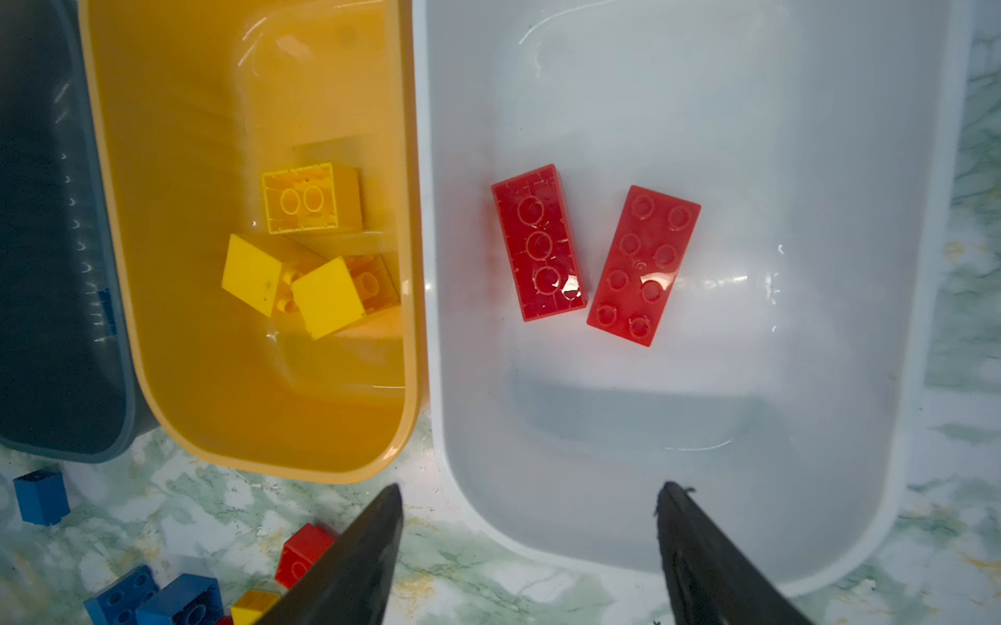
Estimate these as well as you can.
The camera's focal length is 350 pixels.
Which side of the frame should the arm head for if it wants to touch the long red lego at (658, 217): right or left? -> Right.
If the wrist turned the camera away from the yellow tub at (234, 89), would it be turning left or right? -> Right.
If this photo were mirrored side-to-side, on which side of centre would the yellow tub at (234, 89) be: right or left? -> Right.
